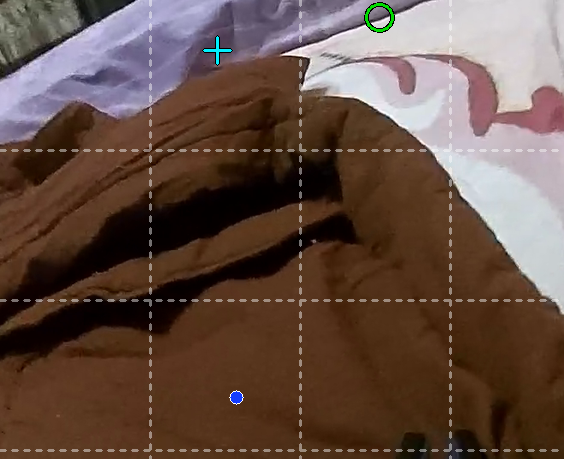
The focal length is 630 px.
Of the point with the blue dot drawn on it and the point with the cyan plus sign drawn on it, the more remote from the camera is the point with the cyan plus sign drawn on it.
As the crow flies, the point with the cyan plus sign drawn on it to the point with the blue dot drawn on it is fifty-two centimetres.
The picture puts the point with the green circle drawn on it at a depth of sixty-two centimetres.
